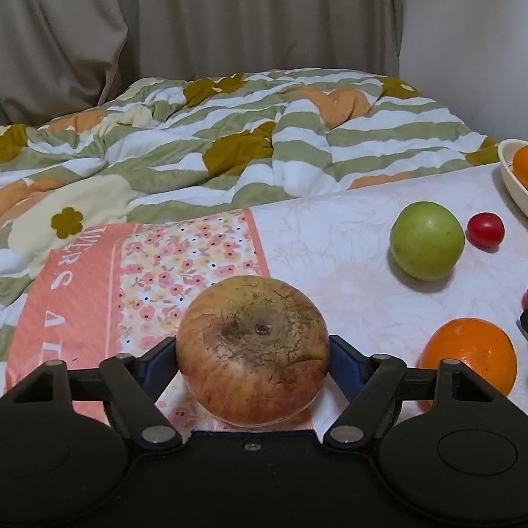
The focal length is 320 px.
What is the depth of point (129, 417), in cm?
6.8
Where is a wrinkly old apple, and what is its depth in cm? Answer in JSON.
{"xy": [252, 350], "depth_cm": 12.1}
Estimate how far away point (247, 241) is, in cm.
24.1
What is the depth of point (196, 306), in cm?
13.3
